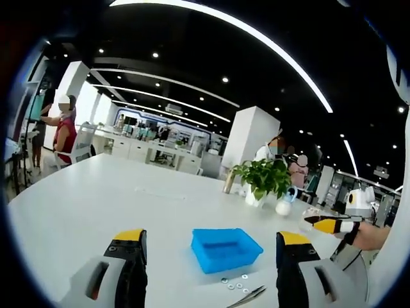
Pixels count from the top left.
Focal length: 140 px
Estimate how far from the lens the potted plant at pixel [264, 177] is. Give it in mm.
706mm
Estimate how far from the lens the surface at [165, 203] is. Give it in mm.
525mm
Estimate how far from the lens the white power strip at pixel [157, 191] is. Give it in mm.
617mm
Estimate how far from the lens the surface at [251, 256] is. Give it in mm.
283mm
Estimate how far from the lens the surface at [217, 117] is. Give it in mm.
4896mm
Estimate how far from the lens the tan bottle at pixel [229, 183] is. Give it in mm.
963mm
